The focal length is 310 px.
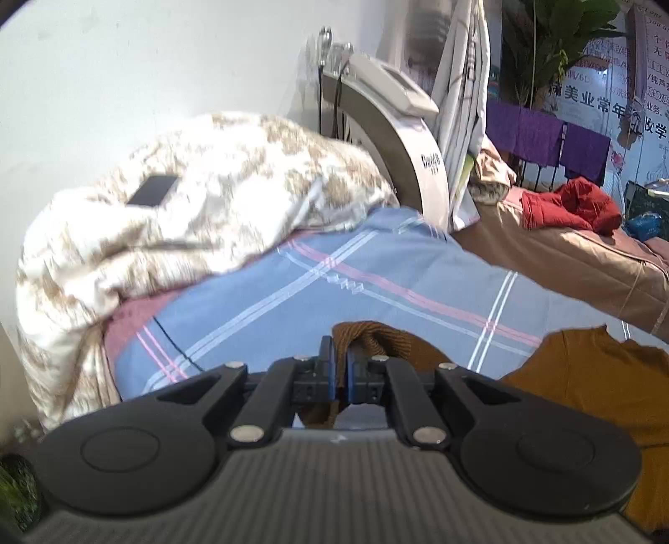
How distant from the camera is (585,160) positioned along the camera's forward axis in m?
1.45

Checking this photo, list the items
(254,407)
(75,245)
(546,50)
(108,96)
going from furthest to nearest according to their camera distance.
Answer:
(546,50), (108,96), (75,245), (254,407)

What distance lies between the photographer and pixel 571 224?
1.01 meters

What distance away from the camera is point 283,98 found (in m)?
1.00

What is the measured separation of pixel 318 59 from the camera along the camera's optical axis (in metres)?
1.02

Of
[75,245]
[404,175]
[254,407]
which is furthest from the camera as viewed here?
[404,175]

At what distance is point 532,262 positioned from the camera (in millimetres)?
1118

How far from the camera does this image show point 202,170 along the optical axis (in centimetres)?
59.5

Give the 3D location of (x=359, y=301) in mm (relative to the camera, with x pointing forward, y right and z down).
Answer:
(514, 44, 55)

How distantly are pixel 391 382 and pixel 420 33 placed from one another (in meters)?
1.83

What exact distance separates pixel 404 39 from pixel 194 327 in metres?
1.76

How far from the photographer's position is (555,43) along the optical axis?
75.56 inches

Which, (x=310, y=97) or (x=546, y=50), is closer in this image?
(x=310, y=97)

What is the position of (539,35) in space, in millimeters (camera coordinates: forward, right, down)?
(2012, 2110, -2366)

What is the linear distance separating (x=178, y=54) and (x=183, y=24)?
0.09m

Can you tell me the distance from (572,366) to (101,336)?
754 millimetres

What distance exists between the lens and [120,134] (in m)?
0.61

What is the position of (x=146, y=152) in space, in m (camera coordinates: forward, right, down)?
(0.664, -0.473, -0.293)

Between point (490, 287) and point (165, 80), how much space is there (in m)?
0.93

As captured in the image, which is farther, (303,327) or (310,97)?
(310,97)

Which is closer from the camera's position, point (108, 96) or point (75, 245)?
point (75, 245)

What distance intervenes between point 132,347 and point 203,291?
161 mm

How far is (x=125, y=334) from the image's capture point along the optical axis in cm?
39.7
